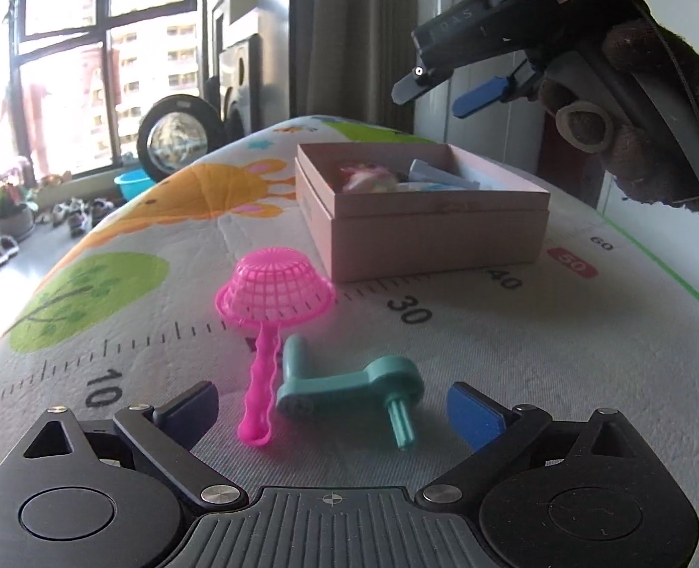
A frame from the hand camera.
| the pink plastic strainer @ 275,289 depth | 22.7 centimetres |
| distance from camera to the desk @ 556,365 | 20.8 centimetres |
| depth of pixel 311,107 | 89.6 centimetres |
